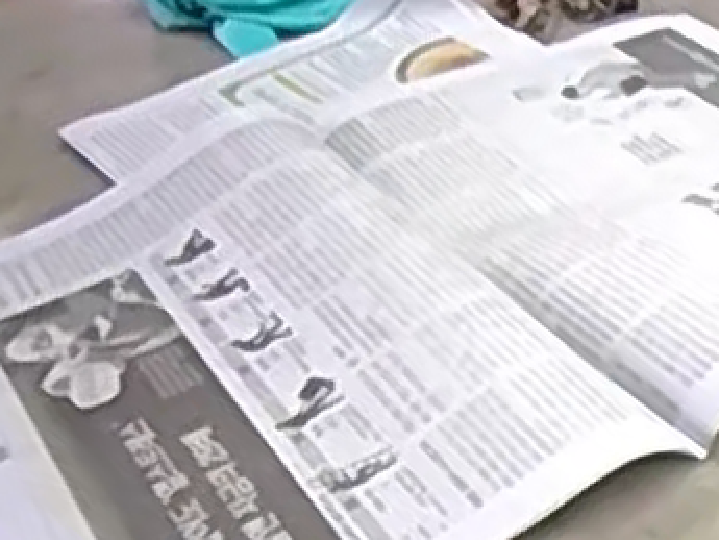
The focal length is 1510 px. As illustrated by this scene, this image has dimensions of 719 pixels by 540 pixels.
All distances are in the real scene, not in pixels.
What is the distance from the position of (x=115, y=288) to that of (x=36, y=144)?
21.4cm

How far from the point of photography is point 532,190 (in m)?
0.85

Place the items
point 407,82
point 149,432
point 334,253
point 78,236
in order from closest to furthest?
point 149,432 → point 334,253 → point 78,236 → point 407,82

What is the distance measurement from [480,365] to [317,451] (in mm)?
81

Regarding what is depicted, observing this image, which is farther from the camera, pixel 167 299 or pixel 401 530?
pixel 167 299

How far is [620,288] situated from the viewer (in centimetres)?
72.0

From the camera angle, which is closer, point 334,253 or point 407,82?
point 334,253

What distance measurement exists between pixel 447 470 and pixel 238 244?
237 millimetres

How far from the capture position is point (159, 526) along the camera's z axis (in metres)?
0.66

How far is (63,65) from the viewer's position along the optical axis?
111.2cm

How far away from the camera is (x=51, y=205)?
0.94 m

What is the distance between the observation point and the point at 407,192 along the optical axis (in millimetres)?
858

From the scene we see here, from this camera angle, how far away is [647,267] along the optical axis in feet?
2.37

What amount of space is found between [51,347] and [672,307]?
12.42 inches

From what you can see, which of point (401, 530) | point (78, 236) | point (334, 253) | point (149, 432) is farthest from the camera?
point (78, 236)

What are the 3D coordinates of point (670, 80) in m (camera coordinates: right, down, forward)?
(0.197, -0.121, 0.947)

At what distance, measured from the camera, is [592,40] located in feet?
3.32

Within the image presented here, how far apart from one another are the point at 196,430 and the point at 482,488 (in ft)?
0.50

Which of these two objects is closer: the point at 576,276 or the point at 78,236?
the point at 576,276

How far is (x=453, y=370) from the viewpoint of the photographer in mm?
682

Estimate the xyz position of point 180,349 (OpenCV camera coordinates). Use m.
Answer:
(-0.087, 0.039, 0.779)

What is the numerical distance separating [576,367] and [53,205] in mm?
393

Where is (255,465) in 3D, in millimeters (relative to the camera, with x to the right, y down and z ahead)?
(-45, 86, 683)
